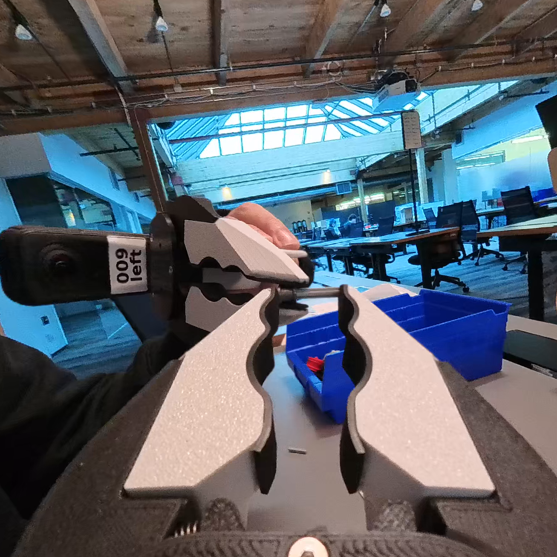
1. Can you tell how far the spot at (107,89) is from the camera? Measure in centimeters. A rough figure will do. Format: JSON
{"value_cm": 515}
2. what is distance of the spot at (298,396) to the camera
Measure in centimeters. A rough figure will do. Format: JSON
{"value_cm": 53}
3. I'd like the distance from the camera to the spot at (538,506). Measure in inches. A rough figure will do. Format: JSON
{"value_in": 2}
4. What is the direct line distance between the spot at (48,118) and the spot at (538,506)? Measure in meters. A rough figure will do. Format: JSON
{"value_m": 6.27}
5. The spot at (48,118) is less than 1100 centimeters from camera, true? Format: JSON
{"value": true}
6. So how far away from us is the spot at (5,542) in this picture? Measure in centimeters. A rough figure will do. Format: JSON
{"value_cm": 26}
